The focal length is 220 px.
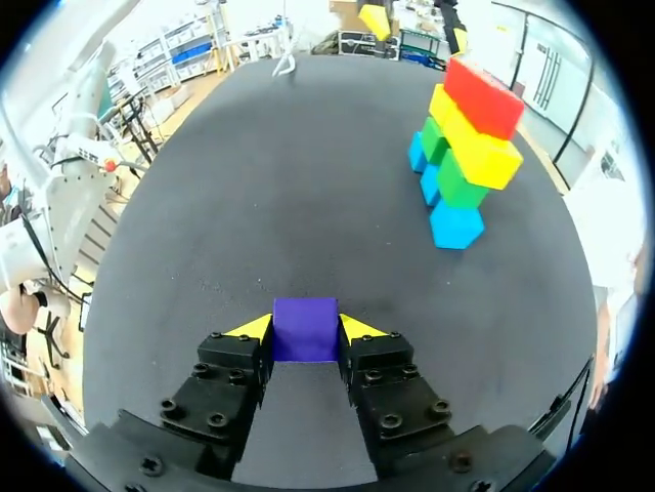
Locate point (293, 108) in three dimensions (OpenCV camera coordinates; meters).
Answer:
(-0.029, -0.180, 0.259)

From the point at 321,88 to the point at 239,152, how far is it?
195 mm

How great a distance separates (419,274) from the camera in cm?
13.6

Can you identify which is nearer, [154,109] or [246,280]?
[246,280]

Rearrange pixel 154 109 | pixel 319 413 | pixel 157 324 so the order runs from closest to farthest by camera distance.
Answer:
pixel 319 413 → pixel 157 324 → pixel 154 109

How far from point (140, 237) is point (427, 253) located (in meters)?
0.26

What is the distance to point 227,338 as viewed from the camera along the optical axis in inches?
2.88

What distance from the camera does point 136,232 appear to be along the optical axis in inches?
6.73

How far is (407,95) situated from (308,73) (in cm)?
20.3

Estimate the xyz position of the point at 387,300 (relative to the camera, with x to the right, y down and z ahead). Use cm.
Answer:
(4.7, 4.0, 12.9)

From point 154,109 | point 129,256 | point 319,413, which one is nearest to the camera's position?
point 319,413

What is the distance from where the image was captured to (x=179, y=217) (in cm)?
17.4

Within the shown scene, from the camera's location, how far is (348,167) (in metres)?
0.19

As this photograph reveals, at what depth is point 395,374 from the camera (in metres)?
0.06

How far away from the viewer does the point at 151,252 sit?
0.16 m

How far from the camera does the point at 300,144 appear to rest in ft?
0.70

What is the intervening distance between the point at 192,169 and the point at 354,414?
268 millimetres

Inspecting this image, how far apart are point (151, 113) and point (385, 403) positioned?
311.8 cm

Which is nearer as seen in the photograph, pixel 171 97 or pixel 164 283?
pixel 164 283

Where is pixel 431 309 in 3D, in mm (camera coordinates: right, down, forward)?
(78, 47, 124)

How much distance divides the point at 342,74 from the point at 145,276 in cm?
45.4

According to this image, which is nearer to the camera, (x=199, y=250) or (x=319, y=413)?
(x=319, y=413)

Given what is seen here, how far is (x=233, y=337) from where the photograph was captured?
74 mm
